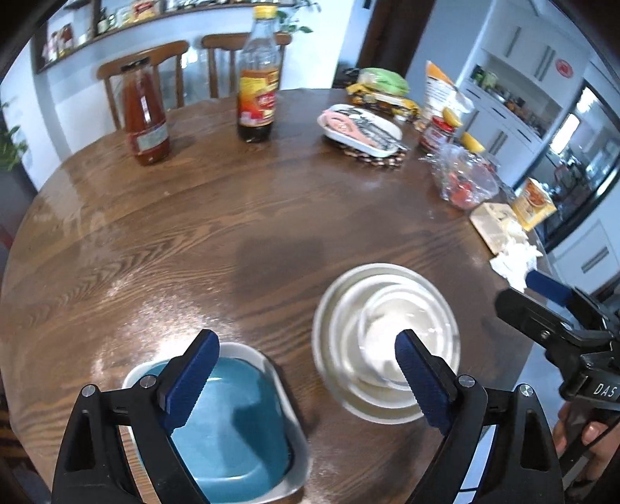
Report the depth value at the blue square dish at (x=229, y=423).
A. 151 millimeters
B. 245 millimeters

A. 151 millimeters

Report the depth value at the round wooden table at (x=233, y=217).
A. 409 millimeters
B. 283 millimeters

B. 283 millimeters

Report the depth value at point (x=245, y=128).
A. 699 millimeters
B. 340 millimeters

B. 340 millimeters

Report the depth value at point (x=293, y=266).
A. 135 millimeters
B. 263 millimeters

B. 263 millimeters

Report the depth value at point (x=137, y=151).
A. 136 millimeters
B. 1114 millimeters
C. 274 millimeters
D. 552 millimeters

C. 274 millimeters

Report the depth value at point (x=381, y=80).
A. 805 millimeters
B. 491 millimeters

B. 491 millimeters

